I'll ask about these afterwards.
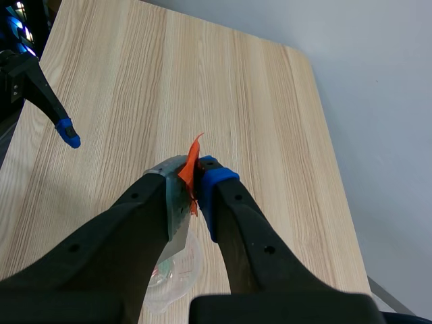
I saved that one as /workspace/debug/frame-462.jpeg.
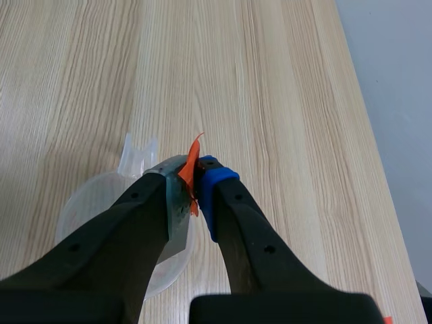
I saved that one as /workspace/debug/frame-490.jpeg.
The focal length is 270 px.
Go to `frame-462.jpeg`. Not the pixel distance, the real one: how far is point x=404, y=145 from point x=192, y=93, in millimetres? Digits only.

632

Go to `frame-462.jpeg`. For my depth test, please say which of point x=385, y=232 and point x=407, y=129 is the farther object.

point x=385, y=232

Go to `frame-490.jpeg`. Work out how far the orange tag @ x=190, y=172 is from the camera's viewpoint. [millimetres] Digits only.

120

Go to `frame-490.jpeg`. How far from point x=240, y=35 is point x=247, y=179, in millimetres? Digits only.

244

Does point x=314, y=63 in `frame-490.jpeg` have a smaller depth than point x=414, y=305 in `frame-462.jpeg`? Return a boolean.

true

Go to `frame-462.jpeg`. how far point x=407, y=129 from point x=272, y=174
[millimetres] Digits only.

476

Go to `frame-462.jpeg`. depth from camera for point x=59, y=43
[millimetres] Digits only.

468

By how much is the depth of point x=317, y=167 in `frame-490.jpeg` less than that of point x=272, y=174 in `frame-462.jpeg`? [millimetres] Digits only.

127

